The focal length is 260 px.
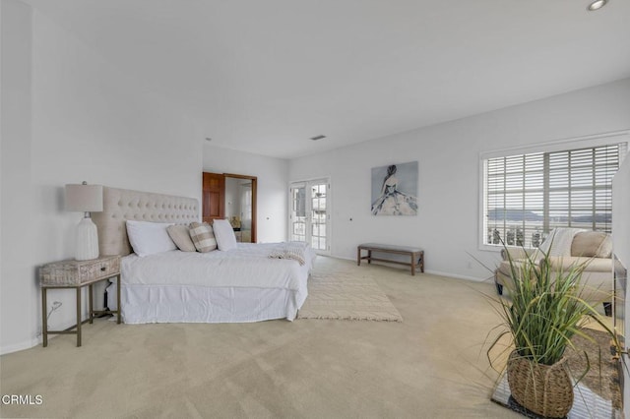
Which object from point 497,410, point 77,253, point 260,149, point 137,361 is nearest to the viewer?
point 497,410

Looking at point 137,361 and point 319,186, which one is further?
point 319,186

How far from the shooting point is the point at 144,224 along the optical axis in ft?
10.5

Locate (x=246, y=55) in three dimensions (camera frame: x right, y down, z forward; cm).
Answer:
(-71, -159, 272)

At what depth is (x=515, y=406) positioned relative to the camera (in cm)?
149

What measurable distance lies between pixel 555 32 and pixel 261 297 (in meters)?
3.70

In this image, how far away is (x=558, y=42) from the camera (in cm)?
249

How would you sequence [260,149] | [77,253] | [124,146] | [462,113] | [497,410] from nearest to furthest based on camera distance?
[497,410], [77,253], [124,146], [462,113], [260,149]

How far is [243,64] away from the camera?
9.45 feet

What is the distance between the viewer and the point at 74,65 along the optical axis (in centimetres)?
256

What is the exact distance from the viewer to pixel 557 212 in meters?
3.64

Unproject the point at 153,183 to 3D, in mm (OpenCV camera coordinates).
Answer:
(-2280, -367, 3721)

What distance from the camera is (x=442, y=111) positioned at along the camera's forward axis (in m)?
4.16

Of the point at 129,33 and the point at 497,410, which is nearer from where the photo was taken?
the point at 497,410

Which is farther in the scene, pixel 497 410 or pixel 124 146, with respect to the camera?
pixel 124 146

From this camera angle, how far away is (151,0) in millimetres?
2018

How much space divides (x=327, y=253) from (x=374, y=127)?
130 inches

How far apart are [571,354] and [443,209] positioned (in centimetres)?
285

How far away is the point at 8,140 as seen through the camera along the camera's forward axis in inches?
82.0

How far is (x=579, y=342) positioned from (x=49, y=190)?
4791 mm

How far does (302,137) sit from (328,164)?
1.34 metres

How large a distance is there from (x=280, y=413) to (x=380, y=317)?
61.9 inches

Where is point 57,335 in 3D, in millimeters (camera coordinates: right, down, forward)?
(-2279, 1120, 2340)
